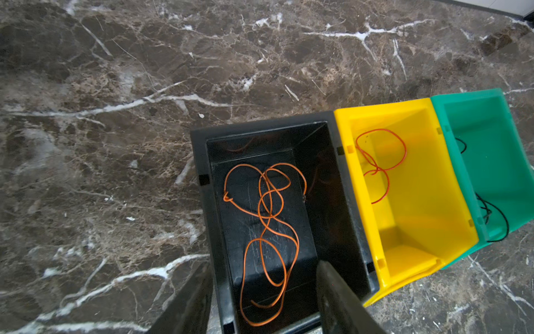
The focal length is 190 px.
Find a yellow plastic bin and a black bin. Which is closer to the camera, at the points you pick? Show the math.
Yellow plastic bin: at (418, 225), depth ≈ 22.1 cm
Black bin: at (332, 241), depth ≈ 18.1 cm
Compare the depths: 18.1 < 22.1
Closer to the camera: black bin
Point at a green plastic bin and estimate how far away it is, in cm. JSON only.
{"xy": [473, 107], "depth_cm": 23.3}
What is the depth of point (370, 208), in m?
0.15
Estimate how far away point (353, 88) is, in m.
0.27
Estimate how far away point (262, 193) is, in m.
0.21
